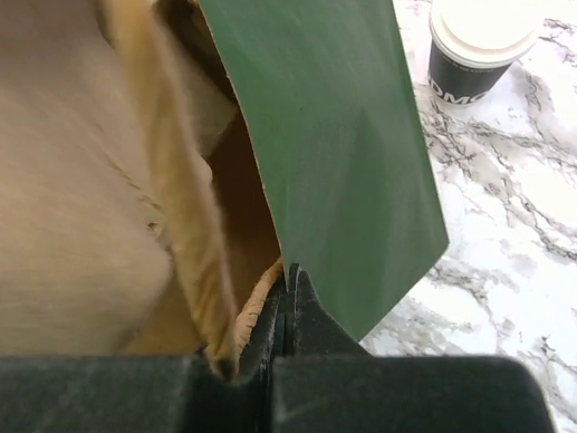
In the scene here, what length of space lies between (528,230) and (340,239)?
32.1cm

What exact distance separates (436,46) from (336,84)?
236 mm

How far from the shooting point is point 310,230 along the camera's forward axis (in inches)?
5.99

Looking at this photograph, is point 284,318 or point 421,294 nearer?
point 284,318

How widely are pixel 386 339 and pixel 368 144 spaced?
10.38 inches

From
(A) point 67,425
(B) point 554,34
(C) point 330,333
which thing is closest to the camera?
(A) point 67,425

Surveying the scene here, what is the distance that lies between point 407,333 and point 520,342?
10.3 cm

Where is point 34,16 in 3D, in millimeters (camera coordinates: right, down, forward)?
(-70, -55, 123)

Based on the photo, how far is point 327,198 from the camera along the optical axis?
16.6 centimetres

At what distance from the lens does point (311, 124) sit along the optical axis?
160 mm

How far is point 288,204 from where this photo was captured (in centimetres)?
14.1

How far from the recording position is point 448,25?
346 mm

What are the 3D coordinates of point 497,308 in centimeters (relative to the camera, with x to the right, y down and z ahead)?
(19.7, 8.7, 40.1)

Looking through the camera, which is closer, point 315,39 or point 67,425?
point 67,425

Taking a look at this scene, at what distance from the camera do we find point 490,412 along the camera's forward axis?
0.031 metres

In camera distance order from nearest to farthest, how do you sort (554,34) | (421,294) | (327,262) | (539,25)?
(327,262) → (539,25) → (421,294) → (554,34)

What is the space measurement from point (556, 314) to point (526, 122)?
0.193m

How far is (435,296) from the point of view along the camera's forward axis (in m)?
0.412

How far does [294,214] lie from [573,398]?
0.380m

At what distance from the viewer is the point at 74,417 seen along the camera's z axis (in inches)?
1.26

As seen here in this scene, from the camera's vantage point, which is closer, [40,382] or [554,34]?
[40,382]

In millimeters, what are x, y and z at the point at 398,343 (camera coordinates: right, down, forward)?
(105, 120, 407)

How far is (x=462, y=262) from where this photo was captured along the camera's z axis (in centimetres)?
41.5
